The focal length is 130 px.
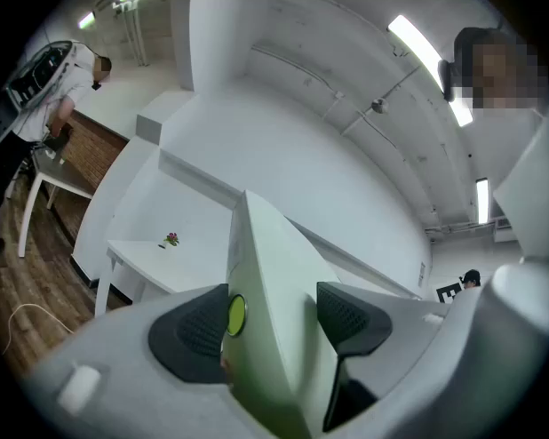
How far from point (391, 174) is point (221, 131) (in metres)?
2.714

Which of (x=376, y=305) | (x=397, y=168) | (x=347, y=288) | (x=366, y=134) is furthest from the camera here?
(x=397, y=168)

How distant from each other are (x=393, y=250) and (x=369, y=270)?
605mm

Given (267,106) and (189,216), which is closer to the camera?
(189,216)

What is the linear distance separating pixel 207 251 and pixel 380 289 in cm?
260.1

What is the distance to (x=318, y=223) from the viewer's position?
1321 mm

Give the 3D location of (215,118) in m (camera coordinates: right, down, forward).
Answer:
(-0.646, -1.101, 1.194)

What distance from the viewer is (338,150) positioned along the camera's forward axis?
164.9cm

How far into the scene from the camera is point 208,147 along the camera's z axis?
112.0cm

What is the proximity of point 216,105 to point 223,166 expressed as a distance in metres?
0.897

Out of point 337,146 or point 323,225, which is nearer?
point 323,225

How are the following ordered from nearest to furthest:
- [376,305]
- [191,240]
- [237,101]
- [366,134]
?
[376,305], [191,240], [237,101], [366,134]

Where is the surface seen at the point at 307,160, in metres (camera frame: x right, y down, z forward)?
(0.378, -0.675, 1.430)

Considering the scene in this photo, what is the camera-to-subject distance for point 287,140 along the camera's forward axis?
4.599ft

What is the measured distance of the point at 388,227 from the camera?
1733 millimetres

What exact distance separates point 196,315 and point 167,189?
149.6cm

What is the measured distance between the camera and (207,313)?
59 mm

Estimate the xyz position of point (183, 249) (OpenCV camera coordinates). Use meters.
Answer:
(-0.821, 0.267, 1.062)

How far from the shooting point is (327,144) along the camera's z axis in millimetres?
1596

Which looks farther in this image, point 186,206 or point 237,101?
point 237,101

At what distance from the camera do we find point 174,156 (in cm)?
102.7

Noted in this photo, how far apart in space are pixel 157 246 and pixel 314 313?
1.333 meters

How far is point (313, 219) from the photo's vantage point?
1312 mm
